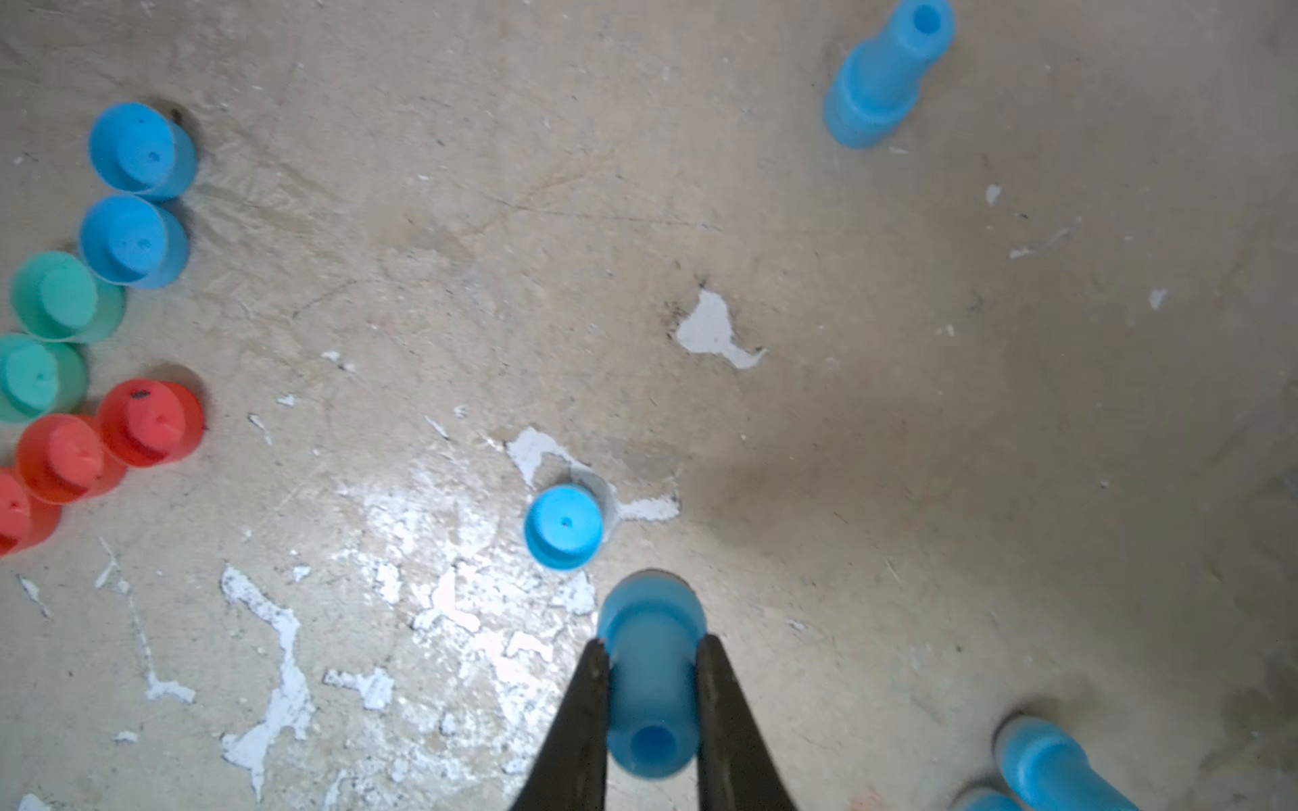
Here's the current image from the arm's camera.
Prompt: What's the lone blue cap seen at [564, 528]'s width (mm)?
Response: That'd be about 27 mm.

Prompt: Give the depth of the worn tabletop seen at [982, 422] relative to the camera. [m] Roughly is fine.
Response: Close to 0.16 m.

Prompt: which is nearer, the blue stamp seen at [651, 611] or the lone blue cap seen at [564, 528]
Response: That would be the blue stamp.

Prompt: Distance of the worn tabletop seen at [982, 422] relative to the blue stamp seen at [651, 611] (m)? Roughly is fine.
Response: roughly 0.14 m

